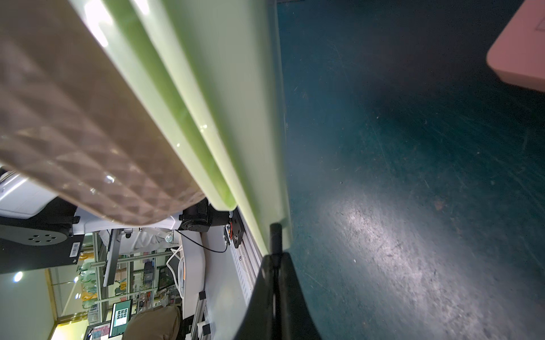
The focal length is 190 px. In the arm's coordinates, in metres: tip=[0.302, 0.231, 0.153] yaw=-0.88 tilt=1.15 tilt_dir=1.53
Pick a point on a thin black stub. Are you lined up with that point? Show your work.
Thin black stub: pixel (275, 237)
Spot straight below the gripper: (414, 240)
Offset right in the picture ≈ 0.004 m
Offset up in the picture ≈ 0.015 m
Picture right, in the arm's axes = (cos(yaw), sin(yaw)) = (cos(-0.88), sin(-0.88)) = (0.637, -0.771)
Picture up, in the arm's axes = (-sin(yaw), cos(yaw)) = (0.771, 0.637)
Move = offset right * picture right + offset up * picture up = 0.004 * (0.637, -0.771) + 0.015 * (0.771, 0.637) = (0.014, 0.006) m
Target = tip + move = (0.302, 0.231) + (0.014, 0.006) = (0.316, 0.237) m
Distance to move = sqrt(0.014^2 + 0.006^2) = 0.015 m
Lined up (within 0.02 m)? 0.015 < 0.02, so yes
